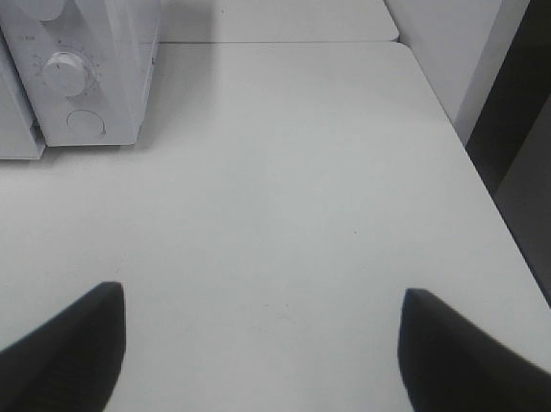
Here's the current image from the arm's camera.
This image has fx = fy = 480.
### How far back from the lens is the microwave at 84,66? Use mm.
423

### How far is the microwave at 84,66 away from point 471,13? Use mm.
404

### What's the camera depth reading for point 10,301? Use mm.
389

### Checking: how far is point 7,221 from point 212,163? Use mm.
199

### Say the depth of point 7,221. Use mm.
444

